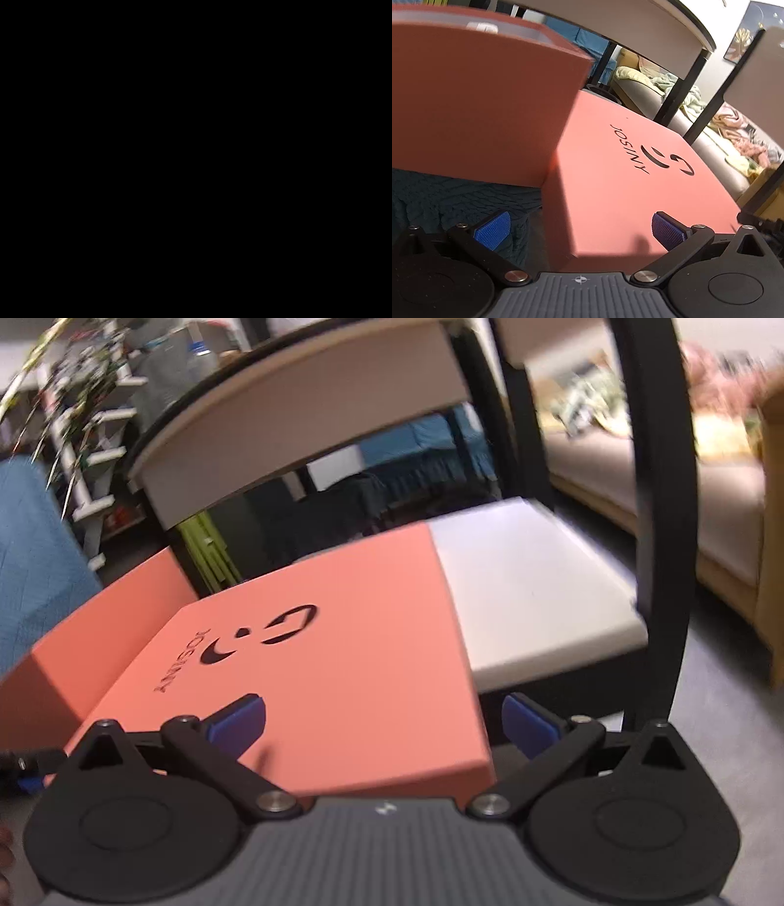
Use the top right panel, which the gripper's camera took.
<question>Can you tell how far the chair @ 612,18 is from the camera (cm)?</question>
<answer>It's 51.9 cm away.</answer>
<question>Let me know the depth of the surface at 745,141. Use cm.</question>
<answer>Somewhere near 106.7 cm.</answer>
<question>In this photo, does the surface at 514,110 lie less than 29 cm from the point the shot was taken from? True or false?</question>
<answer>True.</answer>
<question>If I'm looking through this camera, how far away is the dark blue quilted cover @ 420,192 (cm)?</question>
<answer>It's 19.0 cm away.</answer>
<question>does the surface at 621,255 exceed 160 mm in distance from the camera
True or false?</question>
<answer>False.</answer>
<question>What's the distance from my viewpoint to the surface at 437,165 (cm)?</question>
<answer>That's 14.1 cm.</answer>
